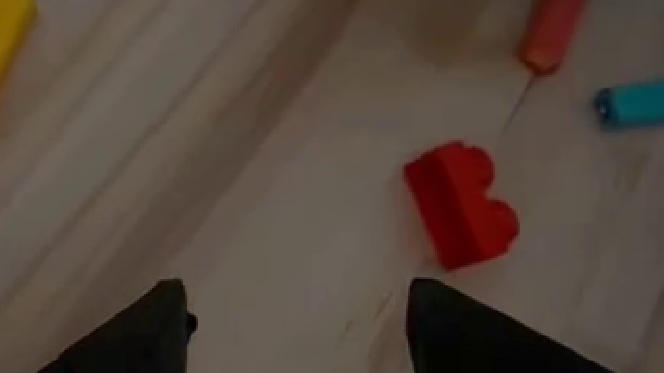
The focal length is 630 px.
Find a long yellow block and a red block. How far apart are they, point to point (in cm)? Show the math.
Long yellow block: at (6, 10), depth ~ 30.6 cm
Red block: at (468, 220), depth ~ 31.7 cm
Gap in the image plane ~ 25.4 cm
Depth gap = 31.7 - 30.6 = 1.1 cm
Total distance = sqrt(gap in the image plane**2 + depth gap**2) = sqrt(25.4**2 + 1.1**2) = 25.4 cm
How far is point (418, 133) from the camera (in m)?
0.361
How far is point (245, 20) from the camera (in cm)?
35.3
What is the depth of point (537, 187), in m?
0.370
